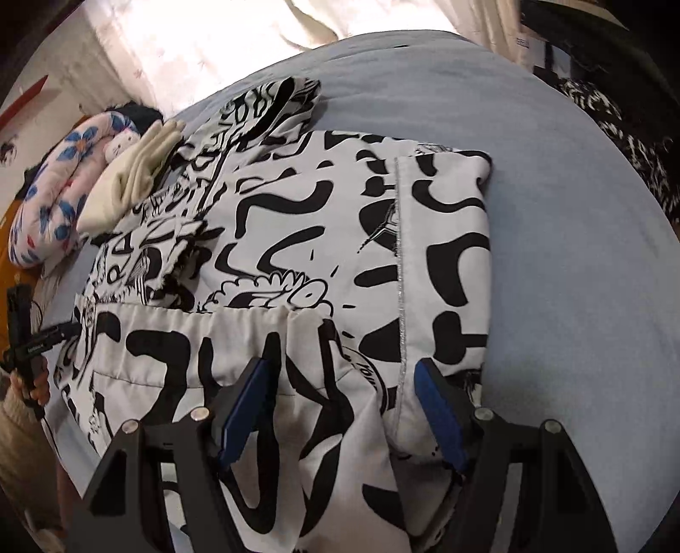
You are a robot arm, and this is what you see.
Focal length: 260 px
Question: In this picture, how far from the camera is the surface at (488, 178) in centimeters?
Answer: Around 17.9 cm

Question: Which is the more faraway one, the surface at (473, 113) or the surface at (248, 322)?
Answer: The surface at (473, 113)

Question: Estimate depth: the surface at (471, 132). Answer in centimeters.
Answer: Around 21.5 cm

